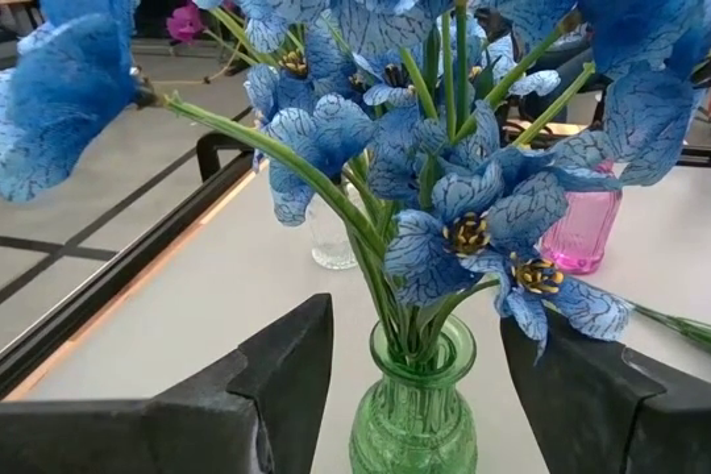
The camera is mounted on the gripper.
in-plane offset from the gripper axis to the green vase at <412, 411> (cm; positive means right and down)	[0.7, 9.4]
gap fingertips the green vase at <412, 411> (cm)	11.8
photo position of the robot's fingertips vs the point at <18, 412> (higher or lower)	higher
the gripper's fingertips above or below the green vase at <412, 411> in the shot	above
